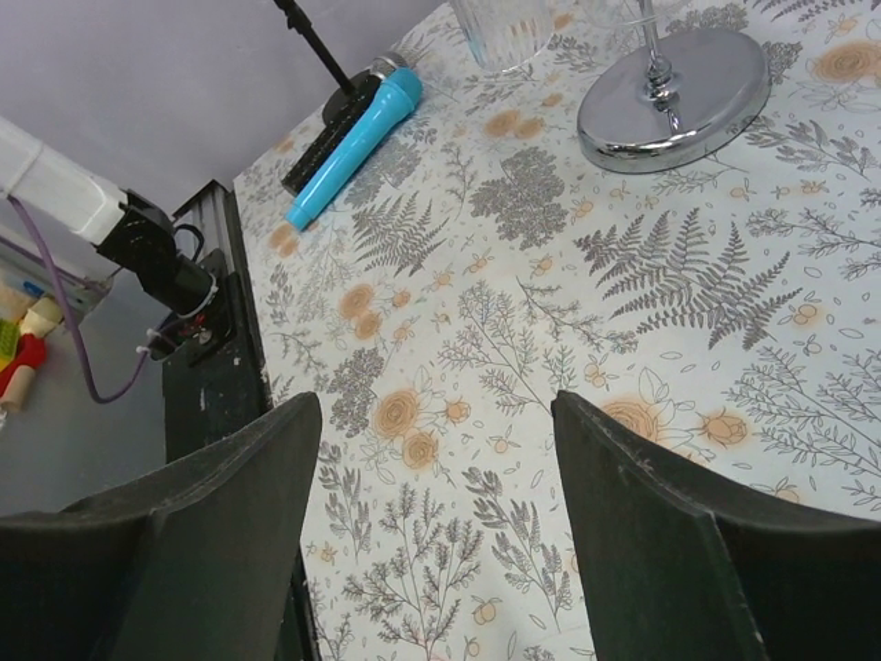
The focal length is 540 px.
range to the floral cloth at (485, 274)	44.8 cm
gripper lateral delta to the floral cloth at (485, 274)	3.7 cm right
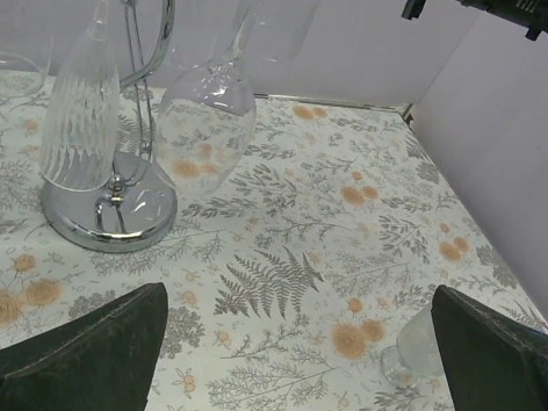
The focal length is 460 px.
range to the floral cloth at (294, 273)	57.9 cm
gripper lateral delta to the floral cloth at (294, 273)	1.3 cm left
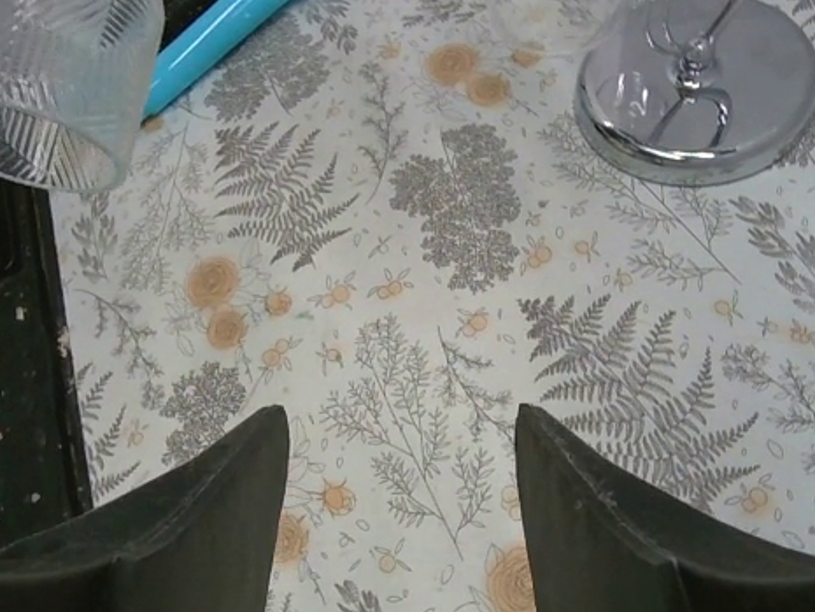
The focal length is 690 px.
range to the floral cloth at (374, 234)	46.6 cm
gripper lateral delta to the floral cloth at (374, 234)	2.2 cm left
